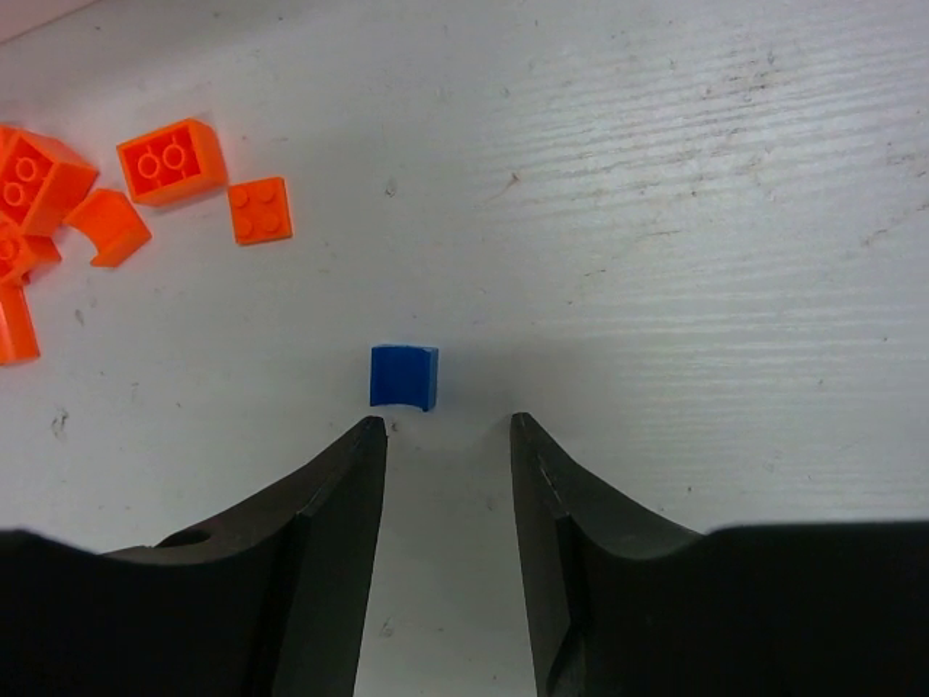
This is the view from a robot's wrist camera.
<question>In the left-right direction, how far is the small orange lego seen at (x=259, y=209) from the fingers (cm)?</question>
<answer>5 cm to the left</answer>
<question>In the left-right direction, how far is the blue lego seen at (x=404, y=371) from the fingers (cm)?</question>
<answer>1 cm to the left</answer>
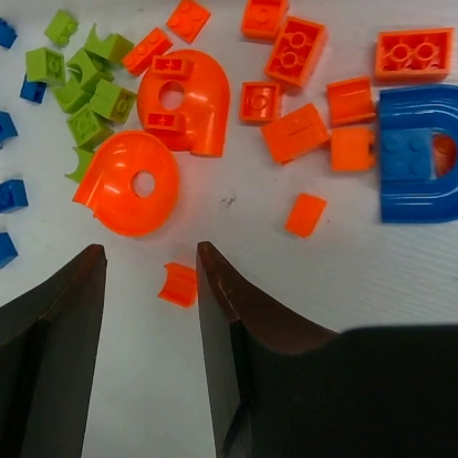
<question>In the left-right direction, how far is the green brick seen at (x=91, y=131) from the fingers (cm)?</question>
<answer>3 cm to the left</answer>
<question>In the left-right direction, how far is the small orange brick seen at (x=308, y=209) from the fingers (cm)?</question>
<answer>6 cm to the right</answer>
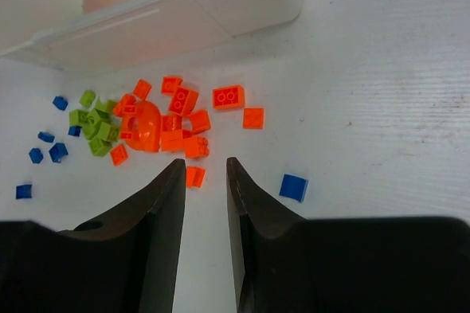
<question>In the left-right direction, how far is the lime green brick seen at (x=99, y=147) from the fingers (cm)?</question>
<answer>11 cm to the left</answer>
<question>In the left-right direction, how far is the small orange brick seen at (x=252, y=115) from the fingers (cm)?</question>
<answer>3 cm to the right</answer>
